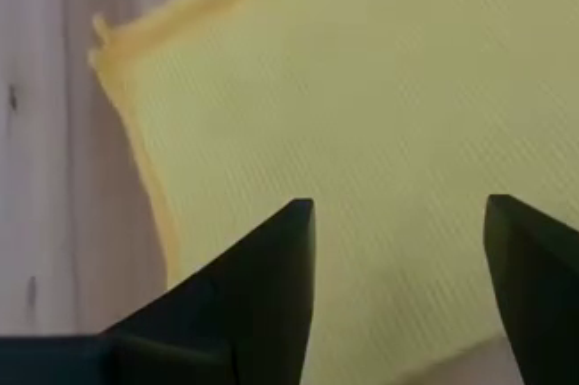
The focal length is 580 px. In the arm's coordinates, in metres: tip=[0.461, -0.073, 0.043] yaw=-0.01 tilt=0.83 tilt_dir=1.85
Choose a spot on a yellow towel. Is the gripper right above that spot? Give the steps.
Yellow towel: at (578, 24)
Going straight down, the gripper lands at: (434, 263)
Error right in the image: about 0.044 m
Error up in the image: about 0.061 m
Image right, in the arm's axes = (cos(yaw), sin(yaw)) = (cos(-0.01), sin(-0.01)) = (1.000, -0.010)
Image up, in the arm's axes = (-sin(yaw), cos(yaw)) = (0.010, 1.000)
Move = error right * image right + error up * image up = 0.044 * (1.000, -0.010) + 0.061 * (0.010, 1.000) = (0.045, 0.061) m
New position = tip + move = (0.461, -0.073) + (0.045, 0.061) = (0.506, -0.012) m
Distance to move = sqrt(0.045^2 + 0.061^2) = 0.076 m
Lined up (within 0.02 m)? 0.076 >= 0.02, so no
